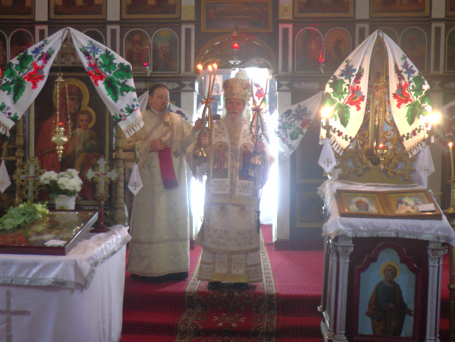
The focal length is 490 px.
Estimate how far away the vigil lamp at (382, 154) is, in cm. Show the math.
Opposite edges: (375, 146), (383, 168)
Actual span ≈ 18.8 cm
Apparent span = √((383 − 375)² + (168 − 146)²) = 23 px
Depth = focal length × actual span / apparent span = 490 × 18.8 / 23 = 400.5 cm
